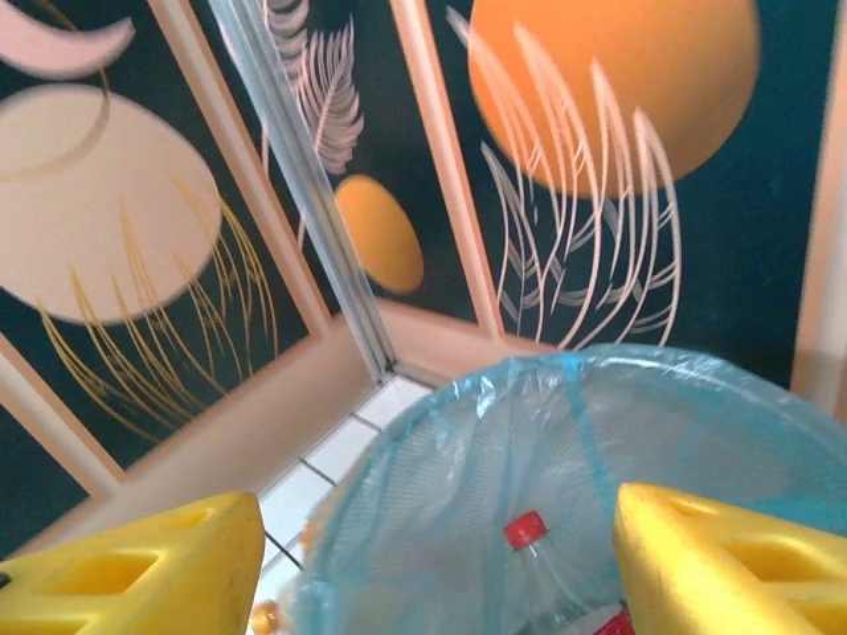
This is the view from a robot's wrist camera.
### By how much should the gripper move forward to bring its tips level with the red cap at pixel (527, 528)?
Approx. 21.0 centimeters

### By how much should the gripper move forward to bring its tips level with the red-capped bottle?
Approx. 17.3 centimeters

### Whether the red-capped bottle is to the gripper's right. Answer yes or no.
Yes

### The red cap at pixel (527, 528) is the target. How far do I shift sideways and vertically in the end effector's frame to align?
Right by 7.4 centimeters and down by 23.6 centimeters

